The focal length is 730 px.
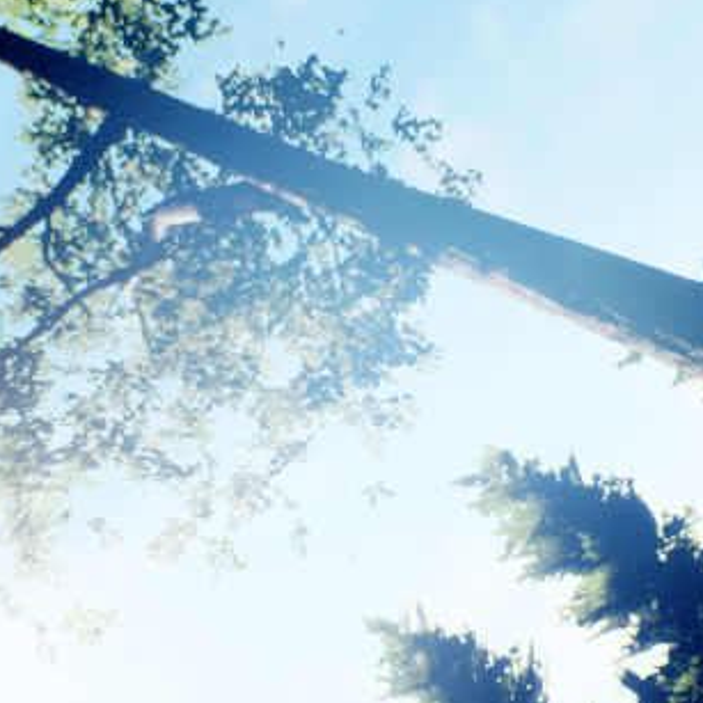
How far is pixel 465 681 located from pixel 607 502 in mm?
5754

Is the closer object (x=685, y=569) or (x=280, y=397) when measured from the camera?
(x=280, y=397)

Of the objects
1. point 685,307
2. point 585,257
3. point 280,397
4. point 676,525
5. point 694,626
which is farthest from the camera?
point 676,525

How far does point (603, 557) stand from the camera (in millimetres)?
15671

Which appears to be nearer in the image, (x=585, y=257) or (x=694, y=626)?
(x=585, y=257)

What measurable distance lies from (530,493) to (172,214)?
35.7 feet

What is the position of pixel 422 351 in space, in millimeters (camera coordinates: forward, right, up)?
(12734, 1270, -64)

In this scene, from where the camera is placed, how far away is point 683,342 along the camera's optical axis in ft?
15.6

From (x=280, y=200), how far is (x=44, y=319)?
25.4 ft

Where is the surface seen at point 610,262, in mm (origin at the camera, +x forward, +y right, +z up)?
(5236, 1858, 609)

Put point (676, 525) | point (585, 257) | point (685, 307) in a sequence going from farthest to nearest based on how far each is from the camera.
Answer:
point (676, 525) → point (585, 257) → point (685, 307)

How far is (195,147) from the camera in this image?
767 centimetres

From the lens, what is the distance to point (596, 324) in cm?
520

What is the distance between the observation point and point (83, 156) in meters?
8.38

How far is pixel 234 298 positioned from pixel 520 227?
6.92 meters

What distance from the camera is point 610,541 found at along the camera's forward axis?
15.8 m

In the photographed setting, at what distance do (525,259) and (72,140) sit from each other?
8938 mm

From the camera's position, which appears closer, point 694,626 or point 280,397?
point 280,397

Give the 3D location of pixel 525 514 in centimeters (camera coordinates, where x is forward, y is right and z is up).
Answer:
(1714, 423, -397)

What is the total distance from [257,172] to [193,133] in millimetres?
830

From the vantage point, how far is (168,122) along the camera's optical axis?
774 cm

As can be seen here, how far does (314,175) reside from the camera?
7.07 metres

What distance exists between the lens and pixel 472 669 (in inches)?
698
